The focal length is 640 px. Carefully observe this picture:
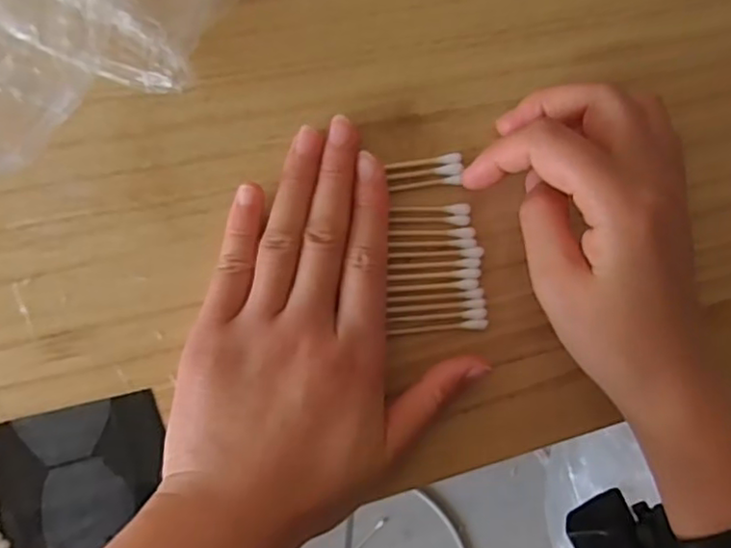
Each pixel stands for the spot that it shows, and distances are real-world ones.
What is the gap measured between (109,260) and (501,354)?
0.17 meters

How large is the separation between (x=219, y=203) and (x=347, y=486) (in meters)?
0.13

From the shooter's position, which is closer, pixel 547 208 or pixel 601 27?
pixel 547 208

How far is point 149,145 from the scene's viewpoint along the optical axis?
0.920ft

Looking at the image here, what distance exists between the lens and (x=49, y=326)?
11.09 inches

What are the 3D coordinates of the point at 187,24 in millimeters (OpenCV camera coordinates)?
(-71, -102, 276)

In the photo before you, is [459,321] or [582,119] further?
[459,321]

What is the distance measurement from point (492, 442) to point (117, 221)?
0.19 metres

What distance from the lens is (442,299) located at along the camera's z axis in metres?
0.28

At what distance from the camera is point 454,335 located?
11.08 inches

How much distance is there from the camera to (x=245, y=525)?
0.771 ft

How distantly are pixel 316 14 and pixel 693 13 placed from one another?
17.1cm

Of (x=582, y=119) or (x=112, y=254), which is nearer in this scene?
(x=582, y=119)

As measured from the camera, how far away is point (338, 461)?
0.25m

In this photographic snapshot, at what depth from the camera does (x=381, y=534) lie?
79.8 centimetres

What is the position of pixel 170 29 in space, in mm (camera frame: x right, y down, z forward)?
(-76, -98, 274)

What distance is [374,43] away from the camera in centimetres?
27.7

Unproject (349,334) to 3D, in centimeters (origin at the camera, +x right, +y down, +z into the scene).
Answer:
(-0.5, 2.4, 25.7)

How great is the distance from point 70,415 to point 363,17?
0.675 ft

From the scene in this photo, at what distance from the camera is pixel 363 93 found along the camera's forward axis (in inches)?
11.05

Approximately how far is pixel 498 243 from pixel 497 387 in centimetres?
6.5
